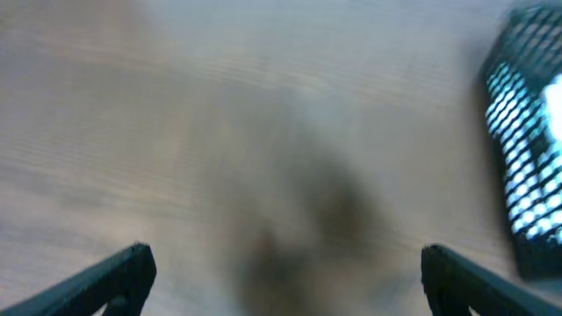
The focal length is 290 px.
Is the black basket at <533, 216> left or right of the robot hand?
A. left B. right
B.
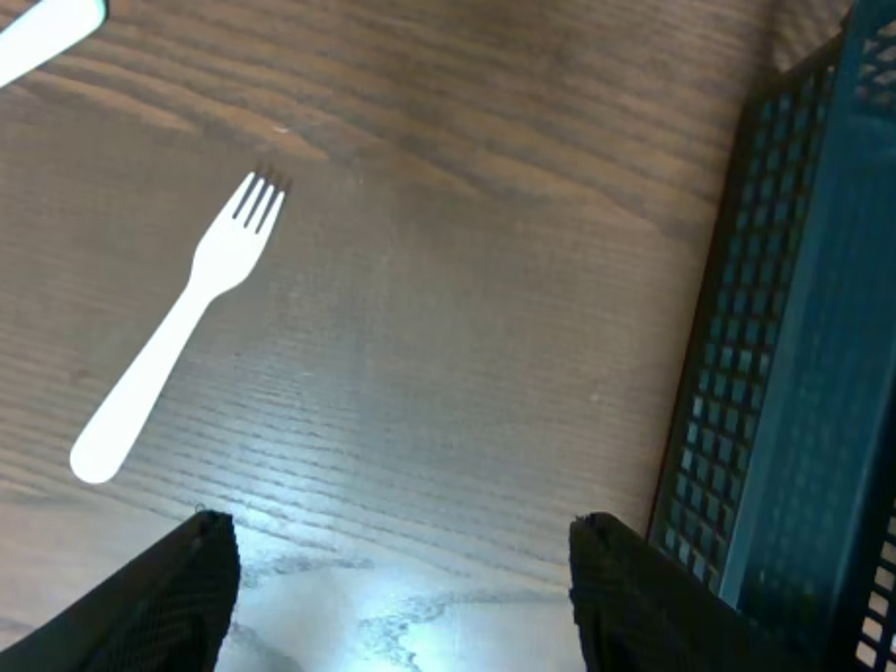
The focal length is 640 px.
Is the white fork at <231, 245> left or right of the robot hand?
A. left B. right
A.
